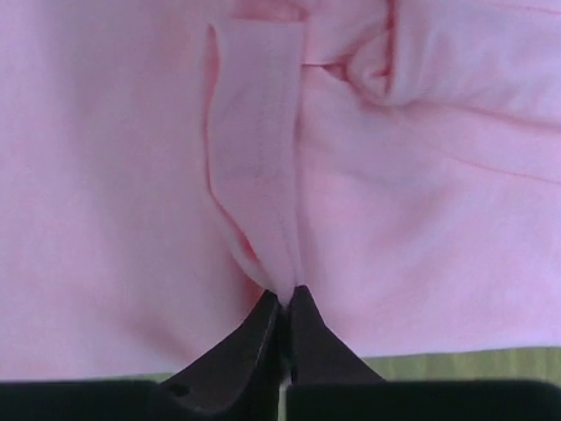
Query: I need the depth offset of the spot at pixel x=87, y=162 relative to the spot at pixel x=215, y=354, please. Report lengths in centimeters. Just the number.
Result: 6.5
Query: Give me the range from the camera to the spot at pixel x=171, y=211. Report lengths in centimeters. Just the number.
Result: 16.5
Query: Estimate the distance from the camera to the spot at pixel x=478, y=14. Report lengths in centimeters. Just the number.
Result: 15.1
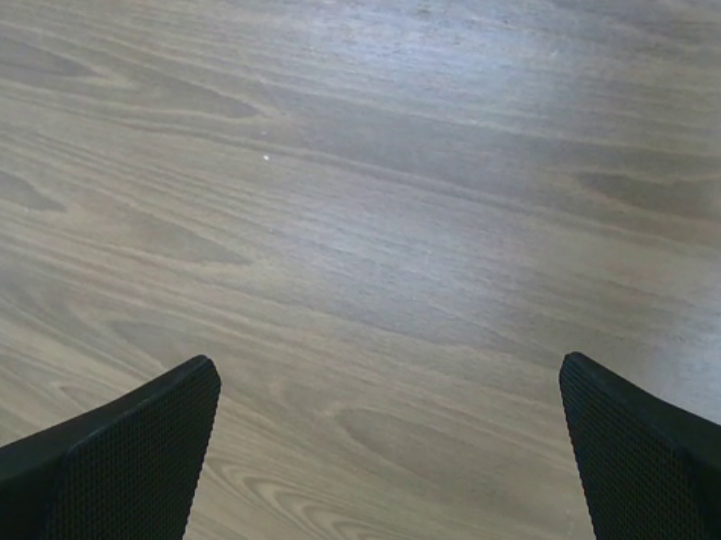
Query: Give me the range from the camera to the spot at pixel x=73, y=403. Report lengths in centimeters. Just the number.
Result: 41.1
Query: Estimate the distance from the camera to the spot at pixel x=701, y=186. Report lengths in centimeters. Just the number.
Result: 19.4
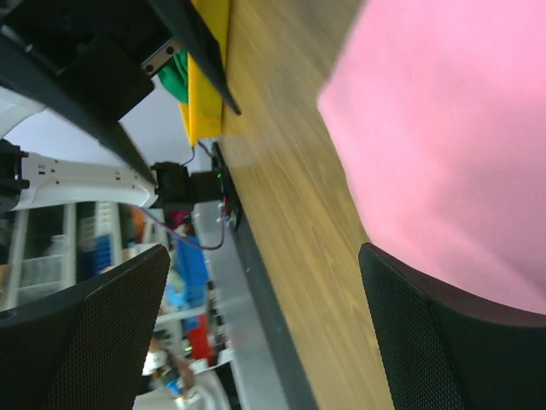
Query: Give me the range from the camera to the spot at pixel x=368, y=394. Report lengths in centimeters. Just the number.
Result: 28.6
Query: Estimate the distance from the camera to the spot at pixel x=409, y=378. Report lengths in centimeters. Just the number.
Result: 9.6
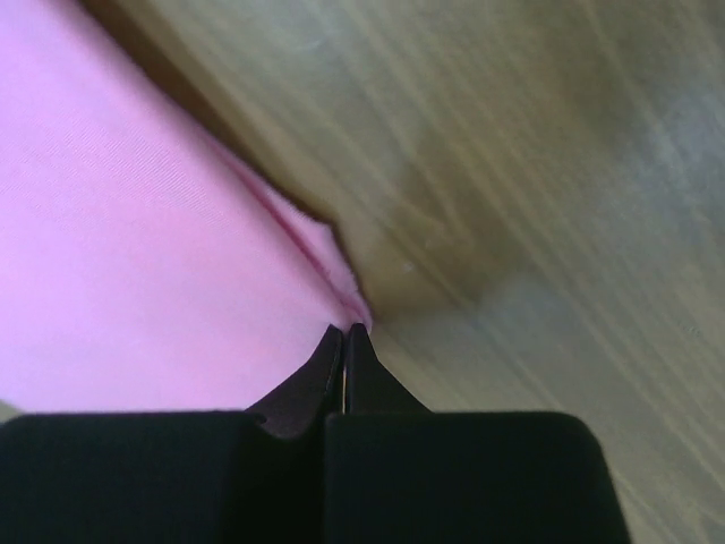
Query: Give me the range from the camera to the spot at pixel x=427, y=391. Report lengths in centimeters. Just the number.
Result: 16.5
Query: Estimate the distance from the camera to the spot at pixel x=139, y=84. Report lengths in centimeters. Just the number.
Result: 12.6
